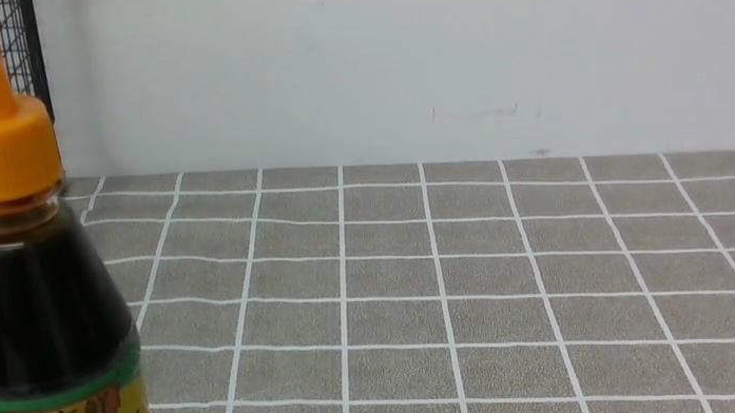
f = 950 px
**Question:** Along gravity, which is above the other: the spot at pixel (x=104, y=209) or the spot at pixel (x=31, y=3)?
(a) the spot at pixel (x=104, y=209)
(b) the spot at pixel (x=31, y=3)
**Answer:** (b)

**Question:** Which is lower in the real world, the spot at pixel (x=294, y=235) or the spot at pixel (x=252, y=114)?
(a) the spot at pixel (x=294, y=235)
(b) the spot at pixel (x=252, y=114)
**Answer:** (a)

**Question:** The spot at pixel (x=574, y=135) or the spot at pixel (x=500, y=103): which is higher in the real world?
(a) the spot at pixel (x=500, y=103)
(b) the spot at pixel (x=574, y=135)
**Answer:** (a)

